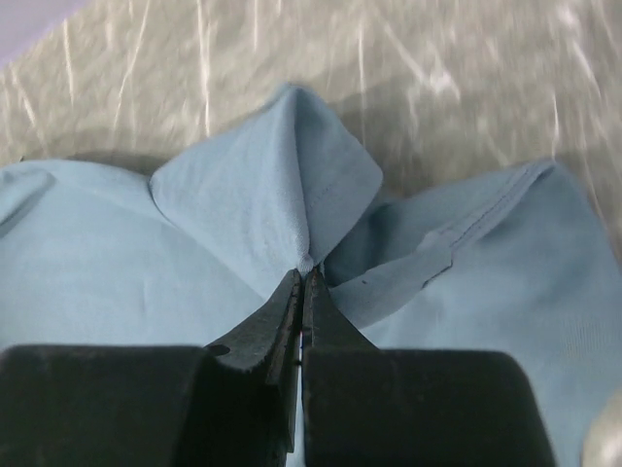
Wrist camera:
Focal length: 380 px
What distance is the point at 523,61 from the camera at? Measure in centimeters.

The point at 523,61 sits about 17.5cm away.

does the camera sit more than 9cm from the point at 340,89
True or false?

True.

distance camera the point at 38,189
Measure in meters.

Close to 0.343m.

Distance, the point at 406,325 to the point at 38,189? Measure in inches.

I get 13.5in.

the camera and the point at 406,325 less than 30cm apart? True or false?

True.

